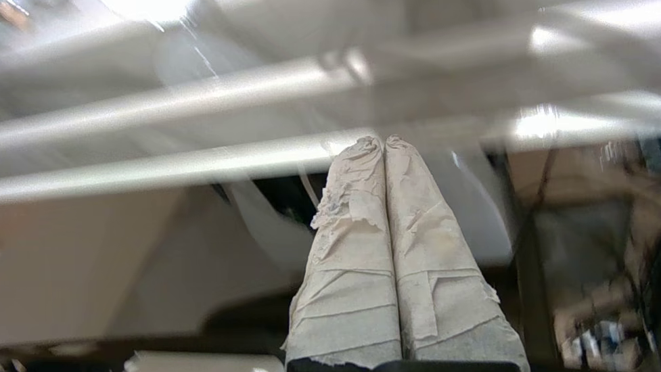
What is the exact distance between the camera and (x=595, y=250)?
38.46 inches

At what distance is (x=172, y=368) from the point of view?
1.555ft

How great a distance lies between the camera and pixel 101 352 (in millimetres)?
559

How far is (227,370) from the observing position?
0.44 meters

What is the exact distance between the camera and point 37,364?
59.4 cm

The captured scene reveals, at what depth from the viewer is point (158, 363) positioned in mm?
490
